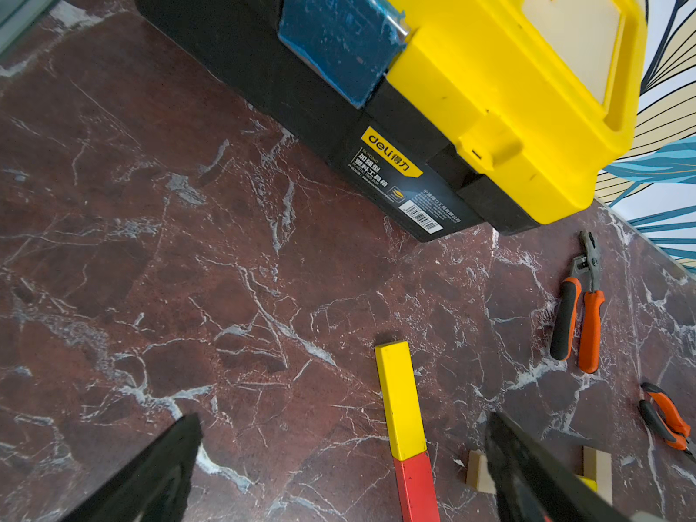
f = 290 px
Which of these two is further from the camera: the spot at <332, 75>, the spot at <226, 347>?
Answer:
spot at <226, 347>
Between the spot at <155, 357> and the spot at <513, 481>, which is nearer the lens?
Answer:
spot at <513, 481>
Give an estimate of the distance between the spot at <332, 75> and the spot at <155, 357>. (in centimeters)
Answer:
21.7
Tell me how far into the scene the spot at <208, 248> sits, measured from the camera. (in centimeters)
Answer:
23.5
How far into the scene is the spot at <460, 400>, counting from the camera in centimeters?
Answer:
30.7
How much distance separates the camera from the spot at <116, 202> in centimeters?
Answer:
21.5
